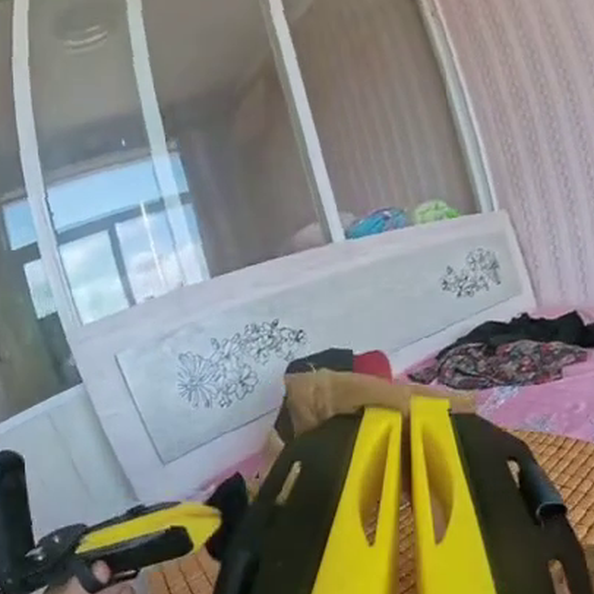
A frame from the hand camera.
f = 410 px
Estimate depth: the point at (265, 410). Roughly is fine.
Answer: Approx. 4 feet.
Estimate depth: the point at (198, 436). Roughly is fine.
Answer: Approx. 3 feet.
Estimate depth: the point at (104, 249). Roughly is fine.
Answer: Approx. 4 feet.
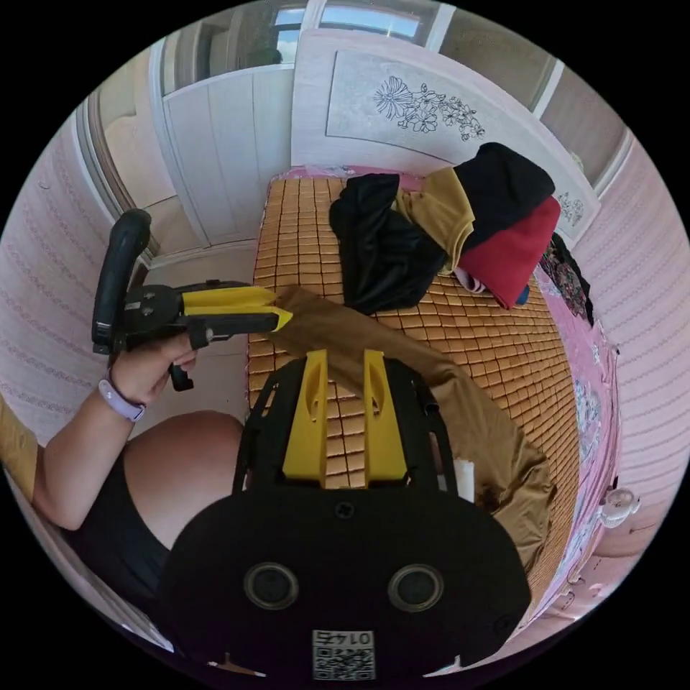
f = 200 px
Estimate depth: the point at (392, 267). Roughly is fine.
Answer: Approx. 1 foot.
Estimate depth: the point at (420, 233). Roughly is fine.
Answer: Approx. 1 foot.
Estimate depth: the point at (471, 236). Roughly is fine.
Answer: Approx. 1 foot.
